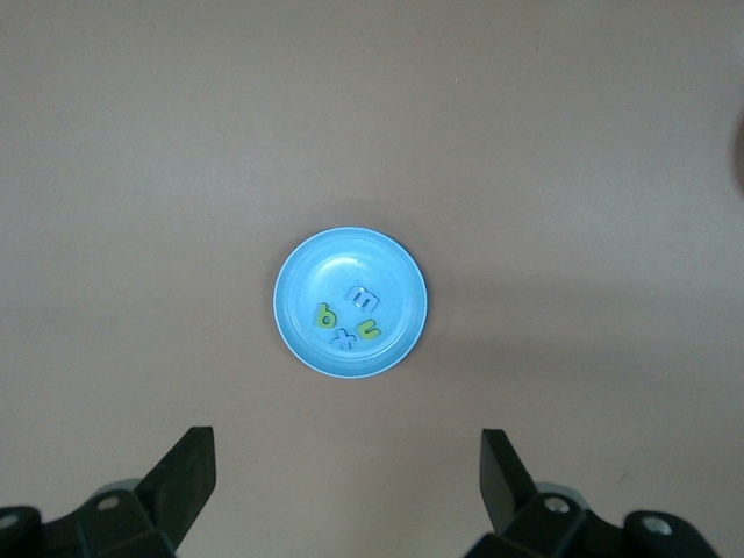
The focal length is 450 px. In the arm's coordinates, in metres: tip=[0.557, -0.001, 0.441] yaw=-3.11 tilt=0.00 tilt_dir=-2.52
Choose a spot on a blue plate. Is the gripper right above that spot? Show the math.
Blue plate: at (395, 262)
Where the gripper would land: (367, 302)
Error right in the image: about 0.038 m
Error up in the image: about 0.053 m
Image right, in the arm's axes = (cos(yaw), sin(yaw)) = (cos(-3.11), sin(-3.11)) = (-1.000, -0.032)
Image up, in the arm's axes = (-sin(yaw), cos(yaw)) = (0.032, -1.000)
Move = error right * image right + error up * image up = 0.038 * (-1.000, -0.032) + 0.053 * (0.032, -1.000) = (-0.036, -0.054) m
New position = tip + move = (0.557, -0.001) + (-0.036, -0.054) = (0.521, -0.055) m
Distance to move = sqrt((-0.036)^2 + (-0.054)^2) = 0.065 m
Lined up (within 0.02 m)? 0.065 >= 0.02, so no
